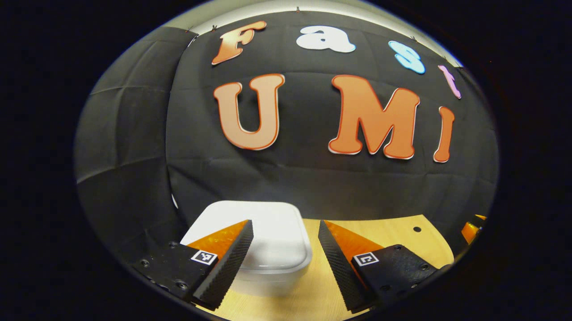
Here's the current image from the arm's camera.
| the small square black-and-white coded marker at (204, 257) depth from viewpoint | 6 cm |
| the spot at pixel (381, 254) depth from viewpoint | 6 cm |
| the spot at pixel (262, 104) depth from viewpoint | 49 cm |
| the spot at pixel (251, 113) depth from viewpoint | 54 cm |
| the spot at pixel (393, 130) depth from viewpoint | 42 cm |
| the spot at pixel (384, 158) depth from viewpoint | 48 cm |
